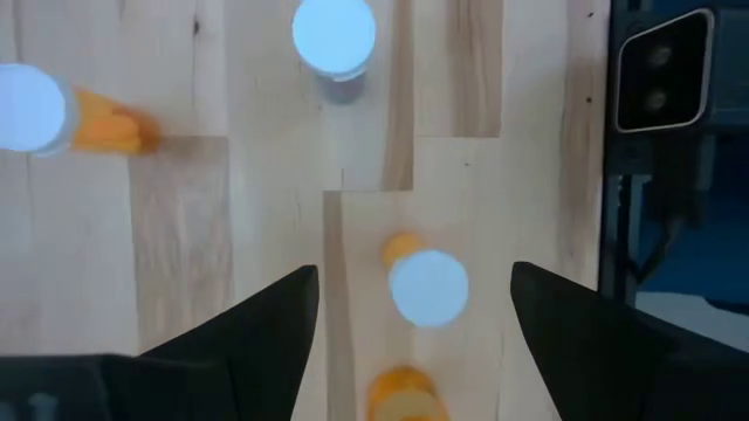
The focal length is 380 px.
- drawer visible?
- No
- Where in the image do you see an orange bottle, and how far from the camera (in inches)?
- column 428, row 287, 4.9 in
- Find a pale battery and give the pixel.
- I can't spot any pale battery.
